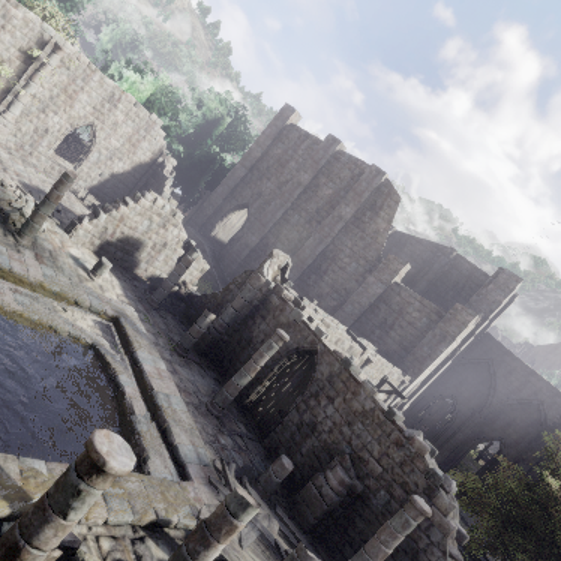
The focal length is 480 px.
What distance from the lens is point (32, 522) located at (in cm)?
541

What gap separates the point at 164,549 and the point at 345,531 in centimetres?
760

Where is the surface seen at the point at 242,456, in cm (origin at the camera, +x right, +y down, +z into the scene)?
(-143, 611, 1715)

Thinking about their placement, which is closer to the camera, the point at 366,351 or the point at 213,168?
the point at 366,351

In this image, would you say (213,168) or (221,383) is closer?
(221,383)

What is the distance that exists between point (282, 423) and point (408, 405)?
60.7 feet

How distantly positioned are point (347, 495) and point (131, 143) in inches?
960

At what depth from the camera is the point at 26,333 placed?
1365 centimetres

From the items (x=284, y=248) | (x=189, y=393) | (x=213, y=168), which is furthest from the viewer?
(x=213, y=168)

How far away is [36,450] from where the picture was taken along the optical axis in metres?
10.6

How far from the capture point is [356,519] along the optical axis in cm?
1642

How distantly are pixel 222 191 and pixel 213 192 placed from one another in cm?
83

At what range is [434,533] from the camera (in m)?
15.1

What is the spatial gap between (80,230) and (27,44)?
1158 centimetres

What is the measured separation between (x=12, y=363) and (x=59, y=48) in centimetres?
1991

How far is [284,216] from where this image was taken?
3558 centimetres

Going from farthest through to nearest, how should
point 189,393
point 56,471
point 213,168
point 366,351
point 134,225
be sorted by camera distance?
point 213,168 → point 366,351 → point 134,225 → point 189,393 → point 56,471

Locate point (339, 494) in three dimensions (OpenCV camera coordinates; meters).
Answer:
(1.83, 6.91, 16.39)

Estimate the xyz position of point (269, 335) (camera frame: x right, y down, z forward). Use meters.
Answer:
(-0.59, 2.32, 21.20)

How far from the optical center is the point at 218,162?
3885cm

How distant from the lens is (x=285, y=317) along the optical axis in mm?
21077

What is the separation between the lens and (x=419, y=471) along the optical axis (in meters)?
16.0

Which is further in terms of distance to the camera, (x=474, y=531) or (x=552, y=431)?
(x=552, y=431)
